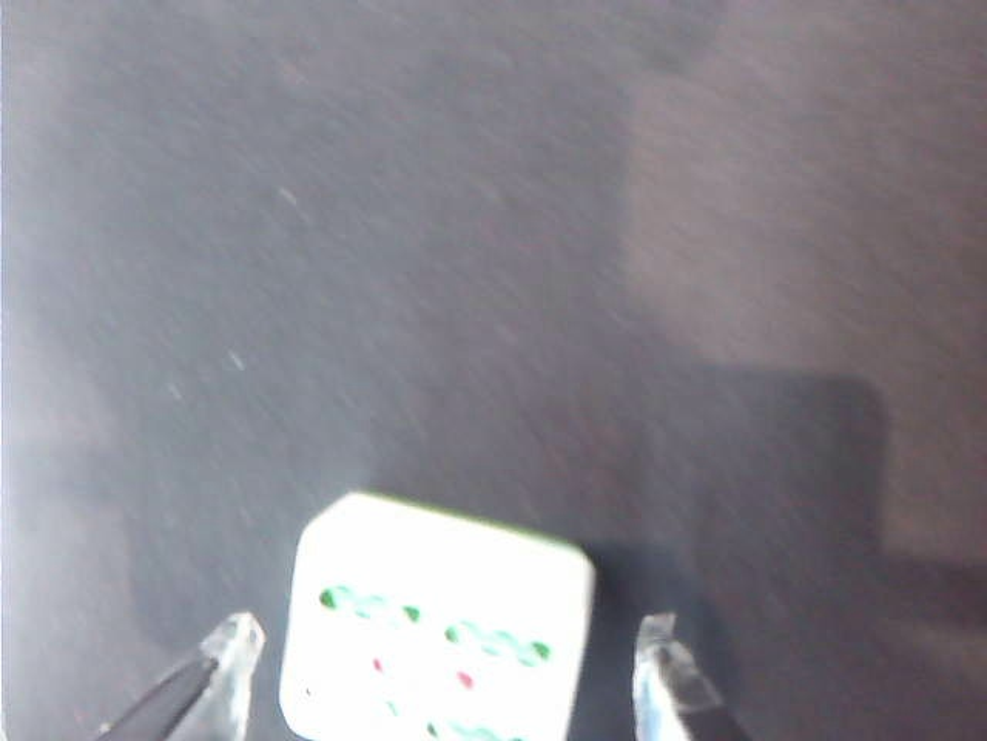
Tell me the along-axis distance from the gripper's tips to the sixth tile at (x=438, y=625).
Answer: 0.4 in.
